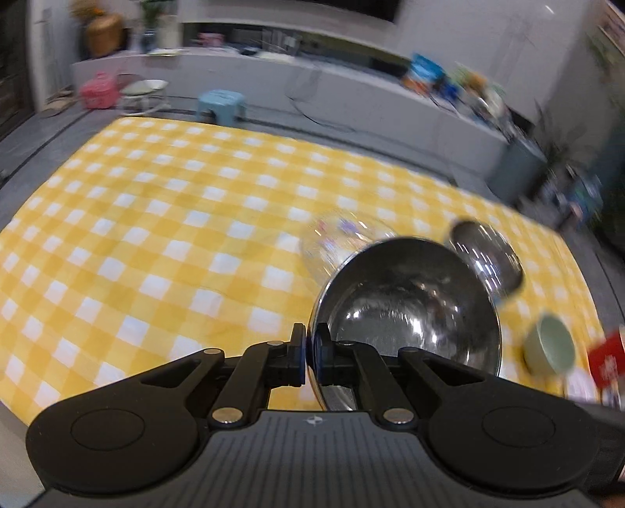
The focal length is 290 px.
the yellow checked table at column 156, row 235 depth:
0.32 m
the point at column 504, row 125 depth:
1.44 m
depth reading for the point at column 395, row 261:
0.18 m
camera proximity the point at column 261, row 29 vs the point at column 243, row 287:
The point at column 243, row 287
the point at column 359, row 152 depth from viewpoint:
1.40 m
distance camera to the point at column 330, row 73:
1.33 m
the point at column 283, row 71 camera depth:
1.35 m
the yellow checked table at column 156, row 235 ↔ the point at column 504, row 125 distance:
2.00 m
